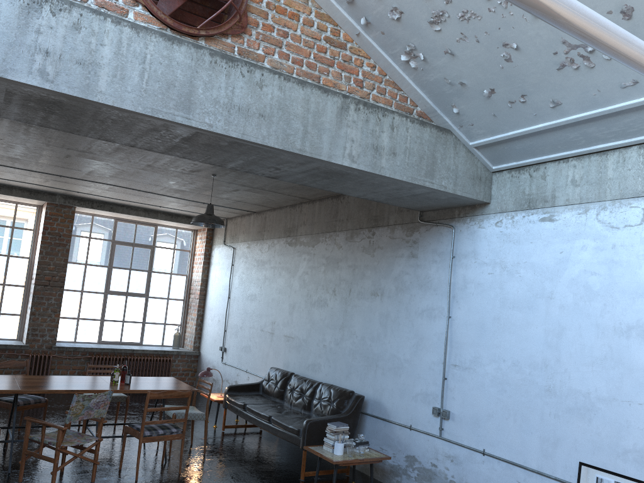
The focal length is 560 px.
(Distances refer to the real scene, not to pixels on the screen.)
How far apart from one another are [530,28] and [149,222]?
10.5 metres

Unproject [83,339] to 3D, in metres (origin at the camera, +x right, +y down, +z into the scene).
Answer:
(-5.27, 2.16, 12.32)

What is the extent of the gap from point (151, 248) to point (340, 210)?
6264mm

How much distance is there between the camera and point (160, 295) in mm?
13272

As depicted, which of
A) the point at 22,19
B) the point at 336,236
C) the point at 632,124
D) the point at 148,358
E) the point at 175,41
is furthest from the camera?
the point at 148,358

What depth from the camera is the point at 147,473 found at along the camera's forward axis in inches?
256

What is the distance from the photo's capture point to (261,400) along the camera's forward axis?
8.57 m

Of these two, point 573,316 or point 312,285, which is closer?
point 573,316

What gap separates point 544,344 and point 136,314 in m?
9.99

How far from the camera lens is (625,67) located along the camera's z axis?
14.0 ft

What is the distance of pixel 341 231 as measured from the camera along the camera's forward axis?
8.60 meters

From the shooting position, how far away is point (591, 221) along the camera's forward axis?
5.12 metres

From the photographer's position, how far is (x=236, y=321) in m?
11.4

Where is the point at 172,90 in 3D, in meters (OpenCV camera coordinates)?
(-1.15, -1.16, 4.29)

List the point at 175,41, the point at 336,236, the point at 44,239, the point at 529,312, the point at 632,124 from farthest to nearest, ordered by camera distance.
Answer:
the point at 44,239
the point at 336,236
the point at 529,312
the point at 632,124
the point at 175,41

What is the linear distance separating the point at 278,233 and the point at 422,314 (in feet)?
13.9

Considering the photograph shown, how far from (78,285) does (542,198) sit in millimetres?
10229

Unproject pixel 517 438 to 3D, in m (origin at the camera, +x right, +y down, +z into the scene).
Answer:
(1.92, 1.92, 5.46)

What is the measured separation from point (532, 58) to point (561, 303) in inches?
89.0

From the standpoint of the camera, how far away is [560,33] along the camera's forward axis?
4.27 m

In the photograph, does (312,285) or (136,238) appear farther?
(136,238)

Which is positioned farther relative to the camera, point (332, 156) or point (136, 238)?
point (136, 238)

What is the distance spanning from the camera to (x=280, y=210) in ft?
34.2
